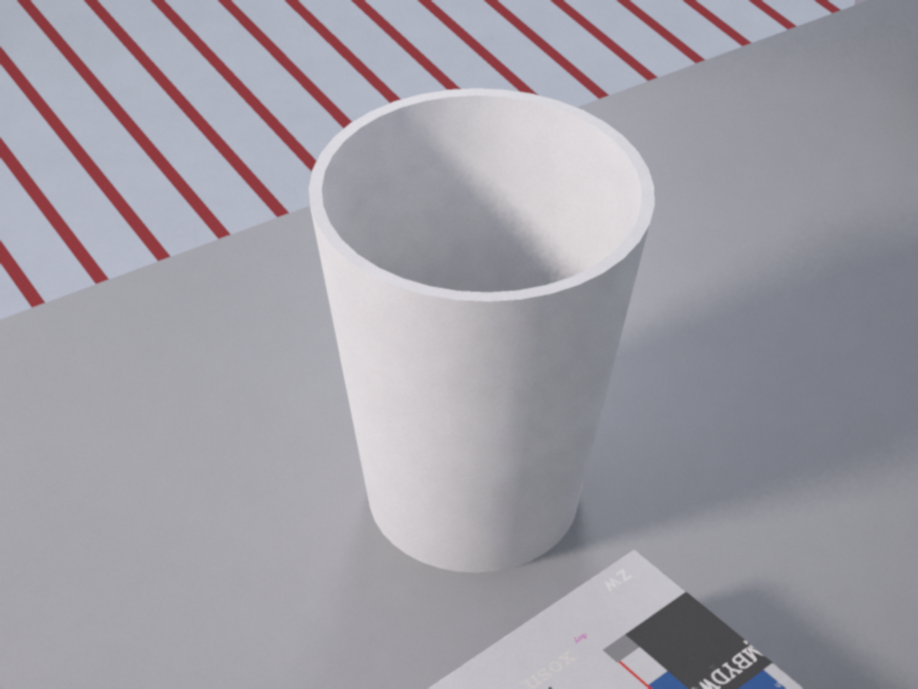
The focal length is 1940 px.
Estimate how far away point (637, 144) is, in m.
0.641
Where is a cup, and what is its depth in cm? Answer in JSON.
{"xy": [478, 366], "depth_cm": 44.1}
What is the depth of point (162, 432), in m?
0.539
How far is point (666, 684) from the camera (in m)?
0.441
